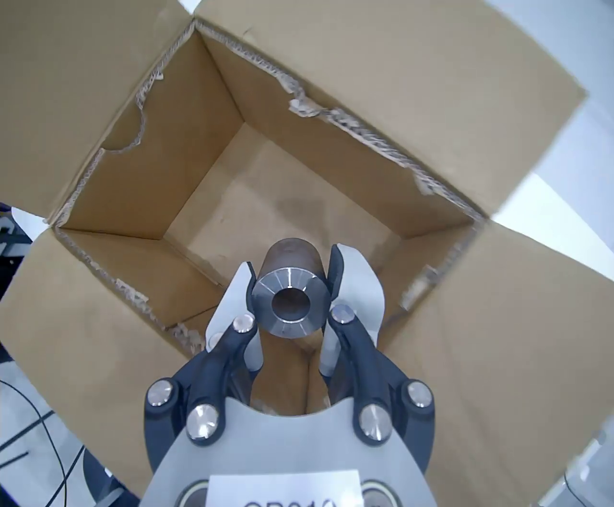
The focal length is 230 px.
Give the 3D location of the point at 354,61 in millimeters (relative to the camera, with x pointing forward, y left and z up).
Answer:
(174, -42, 149)

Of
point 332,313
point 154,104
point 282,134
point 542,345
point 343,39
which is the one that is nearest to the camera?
point 332,313

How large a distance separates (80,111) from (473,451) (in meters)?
0.399

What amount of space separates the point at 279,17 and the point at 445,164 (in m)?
0.182

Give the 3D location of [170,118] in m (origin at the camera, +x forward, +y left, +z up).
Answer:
(0.256, 0.148, 0.151)

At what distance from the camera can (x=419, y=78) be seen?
16.7 centimetres

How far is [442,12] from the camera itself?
0.157 m

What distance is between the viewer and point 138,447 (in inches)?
7.09

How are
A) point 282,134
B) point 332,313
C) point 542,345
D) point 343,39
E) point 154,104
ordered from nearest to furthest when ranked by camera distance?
point 332,313
point 542,345
point 343,39
point 154,104
point 282,134

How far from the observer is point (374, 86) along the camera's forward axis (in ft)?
0.570

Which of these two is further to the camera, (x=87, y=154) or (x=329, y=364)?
(x=87, y=154)

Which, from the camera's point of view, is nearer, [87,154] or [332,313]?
[332,313]

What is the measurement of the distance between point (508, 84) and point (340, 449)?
24.9cm

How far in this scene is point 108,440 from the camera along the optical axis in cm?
18.1

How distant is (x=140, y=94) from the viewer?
0.704 ft

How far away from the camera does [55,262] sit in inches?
7.83

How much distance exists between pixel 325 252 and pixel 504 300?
0.702 feet

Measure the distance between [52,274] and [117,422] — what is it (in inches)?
5.57

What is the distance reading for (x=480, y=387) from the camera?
0.142 meters

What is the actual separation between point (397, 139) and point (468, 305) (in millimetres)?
133

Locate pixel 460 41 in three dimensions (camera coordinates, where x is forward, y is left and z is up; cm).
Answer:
(15.8, -12.1, 15.9)

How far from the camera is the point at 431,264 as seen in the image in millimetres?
191

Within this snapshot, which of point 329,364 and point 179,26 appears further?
point 179,26
